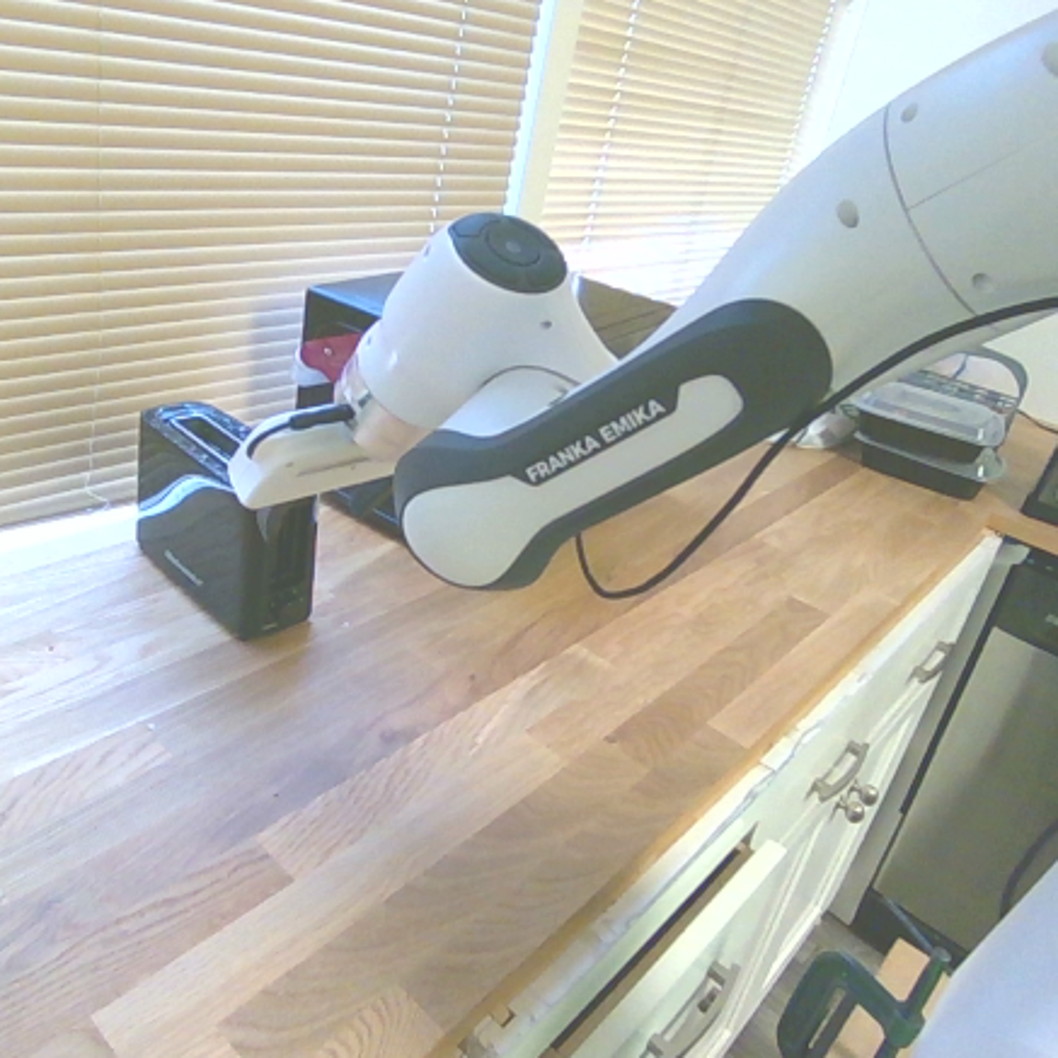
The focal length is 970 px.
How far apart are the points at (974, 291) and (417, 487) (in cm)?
27.4
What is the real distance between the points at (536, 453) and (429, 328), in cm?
12.3
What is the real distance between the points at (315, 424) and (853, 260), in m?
0.350
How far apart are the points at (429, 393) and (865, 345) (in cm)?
26.6
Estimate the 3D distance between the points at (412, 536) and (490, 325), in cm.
12.5
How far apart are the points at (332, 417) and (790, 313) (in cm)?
32.1
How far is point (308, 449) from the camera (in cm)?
63.3
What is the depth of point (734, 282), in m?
0.417
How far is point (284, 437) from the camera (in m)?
0.628
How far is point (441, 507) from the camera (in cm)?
51.0
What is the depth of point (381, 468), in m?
0.723
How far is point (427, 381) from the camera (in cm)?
58.2
